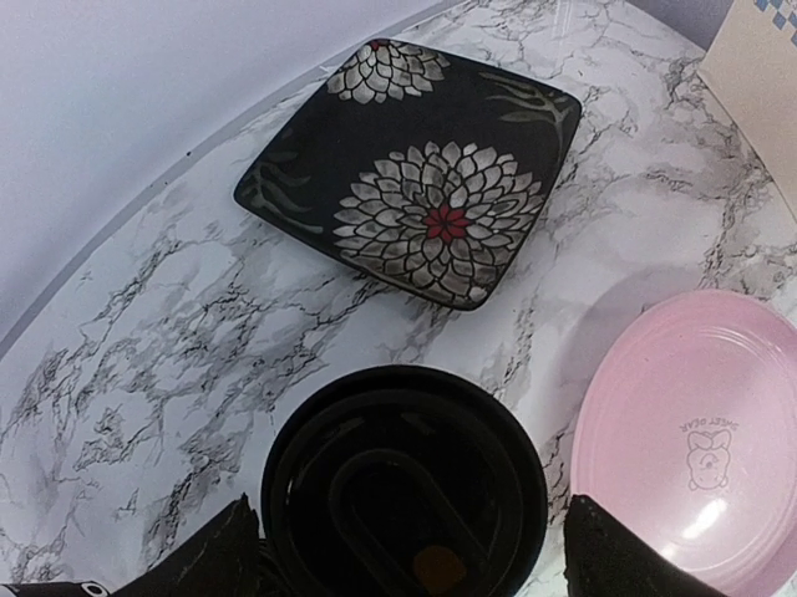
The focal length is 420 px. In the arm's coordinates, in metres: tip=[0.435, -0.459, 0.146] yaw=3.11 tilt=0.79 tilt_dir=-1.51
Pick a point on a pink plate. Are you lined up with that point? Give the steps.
Pink plate: at (685, 450)
Going straight down, the gripper lands at: (417, 513)
Offset right in the image ≈ 0.150 m
Offset up in the image ≈ 0.006 m
Image right, in the arm's axes = (cos(yaw), sin(yaw)) = (cos(3.11), sin(3.11)) = (-1.000, 0.032)
Image up, in the arm's axes = (-sin(yaw), cos(yaw)) = (-0.032, -1.000)
Move = offset right · image right + offset up · image up = 0.150 · (-1.000, 0.032) + 0.006 · (-0.032, -1.000) = (-0.150, -0.001) m
New position = tip + move = (0.435, -0.459) + (-0.150, -0.001) = (0.285, -0.460) m
Length of the move = √((-0.150)² + (-0.001)²) = 0.150 m
Lined up (within 0.02 m)? 0.150 ≥ 0.02, so no
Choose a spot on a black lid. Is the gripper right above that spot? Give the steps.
Black lid: at (405, 481)
Going straight down, the gripper lands at: (417, 513)
Offset right in the image ≈ -0.003 m
Offset up in the image ≈ 0.010 m
Image right, in the arm's axes = (cos(yaw), sin(yaw)) = (cos(3.11), sin(3.11)) = (-1.000, 0.032)
Image up, in the arm's axes = (-sin(yaw), cos(yaw)) = (-0.032, -1.000)
Move = offset right · image right + offset up · image up = -0.003 · (-1.000, 0.032) + 0.010 · (-0.032, -1.000) = (0.003, -0.010) m
New position = tip + move = (0.435, -0.459) + (0.003, -0.010) = (0.438, -0.469) m
Length of the move = √(0.003² + (-0.010)²) = 0.010 m
Lined up (within 0.02 m)? 0.010 < 0.02, so yes
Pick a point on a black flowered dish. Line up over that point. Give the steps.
Black flowered dish: at (416, 167)
Going straight down, the gripper lands at: (417, 513)
Offset right in the image ≈ -0.004 m
Offset up in the image ≈ 0.204 m
Image right, in the arm's axes = (cos(yaw), sin(yaw)) = (cos(3.11), sin(3.11)) = (-1.000, 0.032)
Image up, in the arm's axes = (-sin(yaw), cos(yaw)) = (-0.032, -1.000)
Move = offset right · image right + offset up · image up = -0.004 · (-1.000, 0.032) + 0.204 · (-0.032, -1.000) = (-0.003, -0.204) m
New position = tip + move = (0.435, -0.459) + (-0.003, -0.204) = (0.432, -0.663) m
Length of the move = √((-0.003)² + (-0.204)²) = 0.204 m
Lined up already (within 0.02 m)? 0.204 ≥ 0.02, so no
